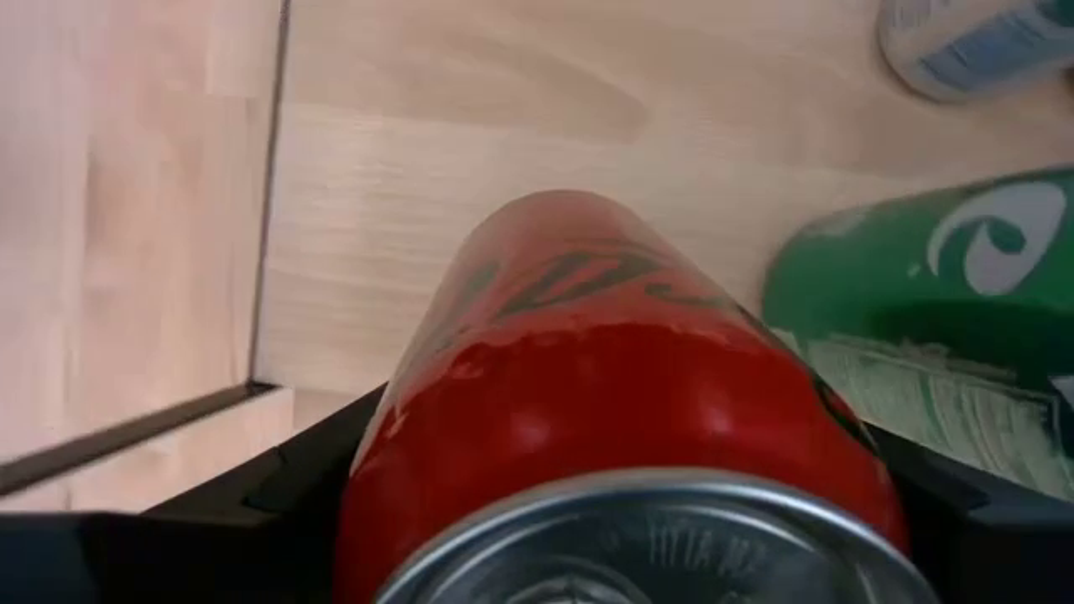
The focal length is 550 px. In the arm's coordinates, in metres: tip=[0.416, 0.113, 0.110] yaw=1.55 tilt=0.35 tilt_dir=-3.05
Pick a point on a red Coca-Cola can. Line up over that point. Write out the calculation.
Red Coca-Cola can: pixel (613, 455)
Going straight down, the gripper lands at: (586, 398)
Offset right in the image ~ 0.000 m
Offset up in the image ~ 0.004 m
Image right, in the arm's axes = (cos(yaw), sin(yaw)) = (cos(1.55), sin(1.55)) = (0.021, 1.000)
Image up, in the arm's axes = (-sin(yaw), cos(yaw)) = (-1.000, 0.021)
Move = offset right * image right + offset up * image up = 0.000 * (0.021, 1.000) + 0.004 * (-1.000, 0.021) = (-0.004, 0.000) m
Target = tip + move = (0.416, 0.113) + (-0.004, 0.000) = (0.412, 0.113) m
Length of the move = sqrt((-0.004)**2 + 0.000**2) = 0.004 m
Lined up to begin with (within 0.02 m)? 0.004 < 0.02, so yes
